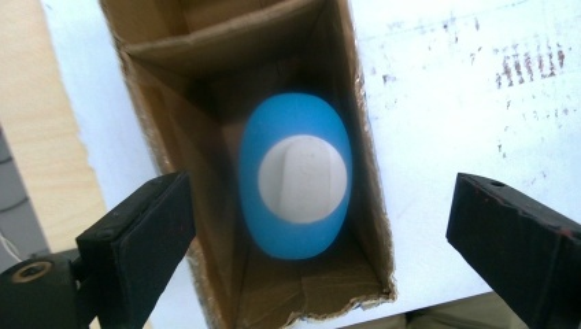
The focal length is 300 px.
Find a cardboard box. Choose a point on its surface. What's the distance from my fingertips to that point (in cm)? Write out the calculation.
Where the fingertips would meet: at (315, 184), depth ≈ 11.4 cm
Cardboard box: at (204, 37), depth ≈ 13.2 cm
Ahead = object depth - fingertip depth = 13.2 - 11.4 = 1.8 cm
Right of the fingertips ≈ -4.8 cm
Down from the fingertips ≈ -6.4 cm
Total distance = sqrt(ahead^2 + right^2 + down^2) = sqrt(1.8^2 + (-4.8)^2 + (-6.4)^2) = 8.2 cm
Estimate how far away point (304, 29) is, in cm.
18.0
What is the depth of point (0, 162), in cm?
94.2
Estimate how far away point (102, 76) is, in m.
0.292
